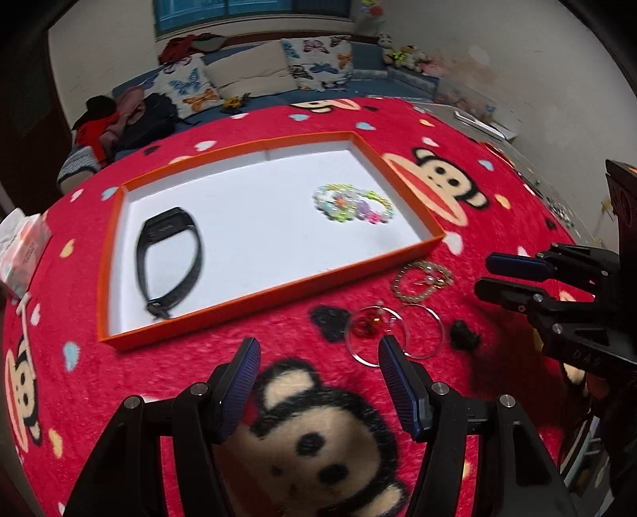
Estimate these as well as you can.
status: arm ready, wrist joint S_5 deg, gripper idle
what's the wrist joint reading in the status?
S_5 deg

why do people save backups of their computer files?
so they can get their files back if the originals are lost or damaged.

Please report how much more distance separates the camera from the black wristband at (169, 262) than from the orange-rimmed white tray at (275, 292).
In this image, the black wristband at (169, 262) is behind the orange-rimmed white tray at (275, 292) by roughly 1.2 inches.

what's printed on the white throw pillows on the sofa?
butterflies

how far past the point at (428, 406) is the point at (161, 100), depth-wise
The depth gap between the point at (428, 406) and the farther point at (161, 100) is 32.5 inches.

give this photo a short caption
robot grippers over a table of bracelets

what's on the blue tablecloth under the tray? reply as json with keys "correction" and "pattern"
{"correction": "the tablecloth is red, not blue", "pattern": "cartoon monkeys and small hearts"}

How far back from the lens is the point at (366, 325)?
From the lens, the point at (366, 325) is about 7.2 inches away.

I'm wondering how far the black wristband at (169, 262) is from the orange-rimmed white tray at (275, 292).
The orange-rimmed white tray at (275, 292) and the black wristband at (169, 262) are 4.5 inches apart.

